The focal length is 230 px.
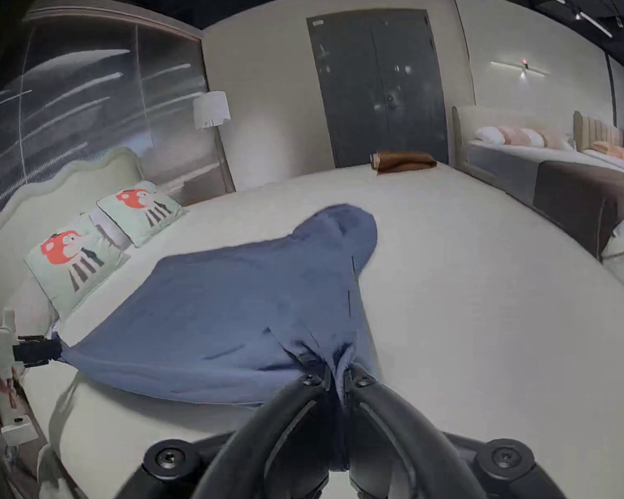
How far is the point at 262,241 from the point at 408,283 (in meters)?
0.332

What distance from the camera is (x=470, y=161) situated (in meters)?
2.134

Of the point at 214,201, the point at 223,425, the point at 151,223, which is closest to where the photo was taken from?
the point at 223,425

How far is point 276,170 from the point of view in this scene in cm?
287.1

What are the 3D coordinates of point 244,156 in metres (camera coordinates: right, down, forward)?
(-0.900, -1.203, 2.822)

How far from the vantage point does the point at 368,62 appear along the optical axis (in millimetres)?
2108

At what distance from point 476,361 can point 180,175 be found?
8.266 feet

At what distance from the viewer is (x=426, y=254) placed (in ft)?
1.148

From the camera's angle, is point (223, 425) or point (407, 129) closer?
point (223, 425)

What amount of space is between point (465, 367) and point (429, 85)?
3.134 m

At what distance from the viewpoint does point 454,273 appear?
0.289 m

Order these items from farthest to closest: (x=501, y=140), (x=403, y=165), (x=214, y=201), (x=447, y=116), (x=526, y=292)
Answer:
(x=447, y=116)
(x=501, y=140)
(x=214, y=201)
(x=403, y=165)
(x=526, y=292)

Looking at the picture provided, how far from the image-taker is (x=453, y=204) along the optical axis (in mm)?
514

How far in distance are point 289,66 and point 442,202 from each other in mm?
2772

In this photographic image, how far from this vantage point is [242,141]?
2732 millimetres

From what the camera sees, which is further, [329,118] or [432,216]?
[329,118]

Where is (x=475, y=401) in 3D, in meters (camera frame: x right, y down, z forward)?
(0.137, 0.131, 0.135)

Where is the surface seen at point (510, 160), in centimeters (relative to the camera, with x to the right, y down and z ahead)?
(162.4, -79.4, 136.7)

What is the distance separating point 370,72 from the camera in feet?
7.134

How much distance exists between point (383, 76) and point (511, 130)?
63.86 inches

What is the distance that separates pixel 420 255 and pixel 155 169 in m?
2.198

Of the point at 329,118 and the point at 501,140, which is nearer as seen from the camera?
the point at 501,140

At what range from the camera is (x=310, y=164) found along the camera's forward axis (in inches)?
109.99
